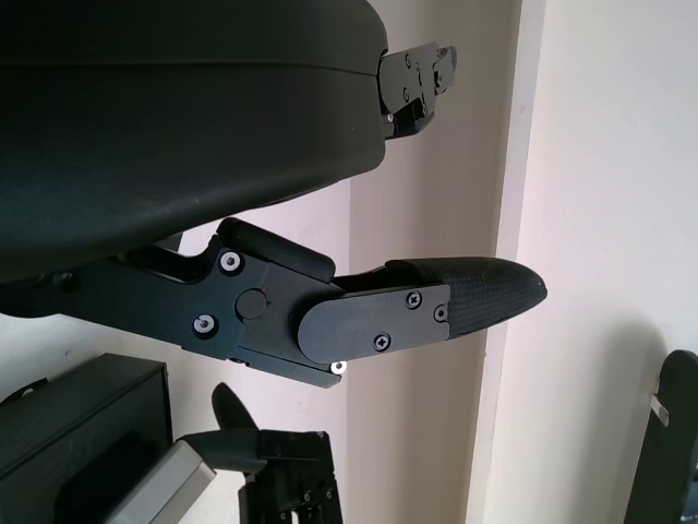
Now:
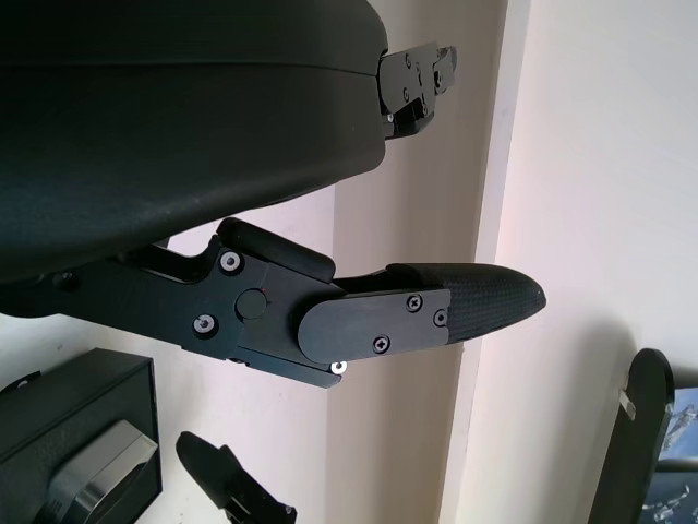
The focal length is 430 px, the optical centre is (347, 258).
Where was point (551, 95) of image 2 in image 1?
[569, 89]
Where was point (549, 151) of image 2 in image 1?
[568, 146]
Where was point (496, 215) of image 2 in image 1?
[516, 214]
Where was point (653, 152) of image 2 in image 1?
[679, 144]
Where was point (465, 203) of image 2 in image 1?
[482, 203]
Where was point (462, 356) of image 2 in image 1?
[484, 361]
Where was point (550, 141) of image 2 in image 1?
[569, 136]
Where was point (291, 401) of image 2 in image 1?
[309, 410]
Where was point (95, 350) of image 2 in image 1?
[105, 356]
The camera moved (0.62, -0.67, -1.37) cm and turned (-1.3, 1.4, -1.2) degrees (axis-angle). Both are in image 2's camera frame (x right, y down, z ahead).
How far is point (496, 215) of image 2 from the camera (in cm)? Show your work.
Match in image 1: (516, 214)
Lens distortion: small
Corrected for the turn = (516, 214) rotated by (1.3, -1.4, 1.2) degrees = (505, 208)
Disparity in x = 505 - 496 = 9 px, too small to triangulate
Depth: about 51.9 cm
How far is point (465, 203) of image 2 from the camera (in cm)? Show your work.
Match in image 1: (482, 203)
Lens distortion: small
Corrected for the turn = (482, 203) rotated by (1.3, -1.4, 1.2) degrees = (472, 196)
Disparity in x = 472 - 465 = 7 px, too small to triangulate
Depth: about 56.1 cm
